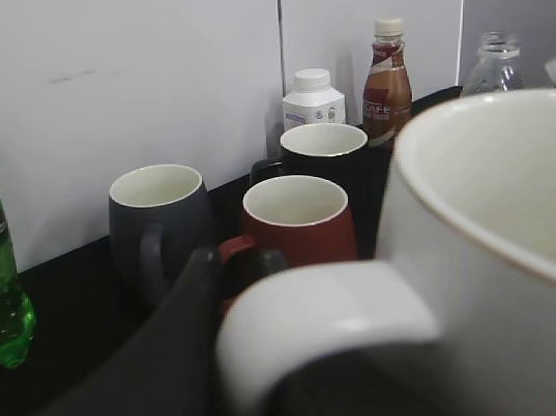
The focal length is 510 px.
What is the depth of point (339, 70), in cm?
69.8
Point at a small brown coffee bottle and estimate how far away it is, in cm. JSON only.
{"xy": [386, 95], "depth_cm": 62.8}
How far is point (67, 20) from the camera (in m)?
0.449
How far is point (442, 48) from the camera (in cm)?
85.6
